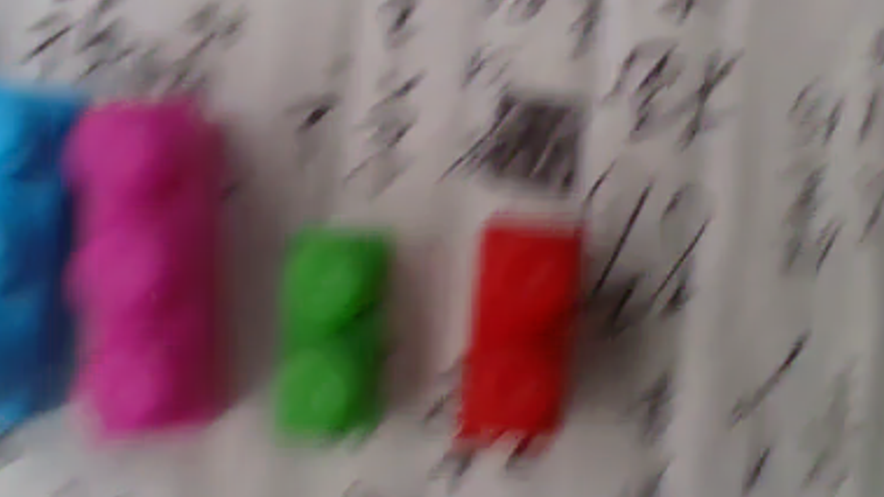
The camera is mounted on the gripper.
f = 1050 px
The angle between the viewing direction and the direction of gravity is 2 degrees.
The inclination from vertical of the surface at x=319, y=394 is 73 degrees.
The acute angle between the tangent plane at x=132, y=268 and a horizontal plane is 14 degrees.
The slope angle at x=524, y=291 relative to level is 24 degrees.
